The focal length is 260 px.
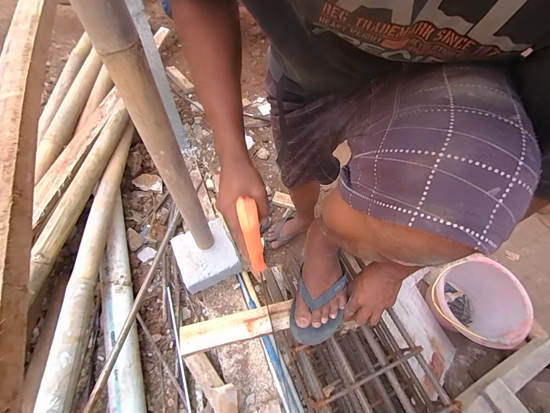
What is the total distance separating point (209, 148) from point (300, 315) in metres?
1.036

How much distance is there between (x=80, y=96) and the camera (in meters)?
1.094

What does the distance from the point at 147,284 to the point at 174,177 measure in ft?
1.394

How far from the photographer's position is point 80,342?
0.690 meters

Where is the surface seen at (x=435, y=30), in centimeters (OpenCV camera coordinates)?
(11.2, -12.2, 18.4)

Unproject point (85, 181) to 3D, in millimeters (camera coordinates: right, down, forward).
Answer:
(-618, -80, 858)

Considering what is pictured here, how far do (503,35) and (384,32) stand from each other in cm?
7.1

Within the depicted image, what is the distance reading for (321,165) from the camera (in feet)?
1.947

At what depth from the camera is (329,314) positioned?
50.8 cm

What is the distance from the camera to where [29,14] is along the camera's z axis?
1.810ft

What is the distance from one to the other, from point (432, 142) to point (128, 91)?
1.446 ft

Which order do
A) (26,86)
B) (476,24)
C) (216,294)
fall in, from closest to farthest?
(476,24)
(26,86)
(216,294)

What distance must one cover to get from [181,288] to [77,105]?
0.845 meters

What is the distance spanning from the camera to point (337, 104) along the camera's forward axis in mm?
403

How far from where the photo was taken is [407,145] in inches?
6.58

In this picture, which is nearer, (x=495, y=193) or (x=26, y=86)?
(x=495, y=193)

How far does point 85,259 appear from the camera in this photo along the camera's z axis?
757mm

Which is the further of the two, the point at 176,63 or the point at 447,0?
the point at 176,63

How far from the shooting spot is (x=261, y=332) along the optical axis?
51.2 centimetres

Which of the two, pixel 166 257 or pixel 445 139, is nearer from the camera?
pixel 445 139

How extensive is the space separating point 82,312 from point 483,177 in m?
0.904

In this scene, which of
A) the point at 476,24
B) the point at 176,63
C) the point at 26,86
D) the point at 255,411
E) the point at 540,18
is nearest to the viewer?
the point at 540,18

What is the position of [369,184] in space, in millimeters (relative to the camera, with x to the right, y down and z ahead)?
(71, -17, 199)
